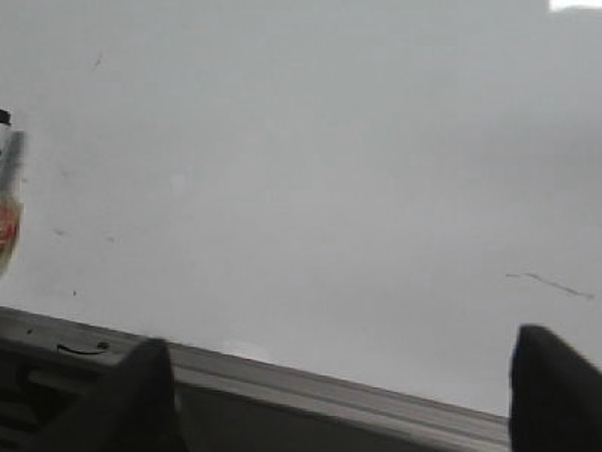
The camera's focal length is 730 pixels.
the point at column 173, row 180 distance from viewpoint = 401 mm
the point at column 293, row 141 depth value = 371 mm
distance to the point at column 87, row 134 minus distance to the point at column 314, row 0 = 59 mm
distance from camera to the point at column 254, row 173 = 379 mm
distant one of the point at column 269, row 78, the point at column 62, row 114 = the point at column 62, row 114
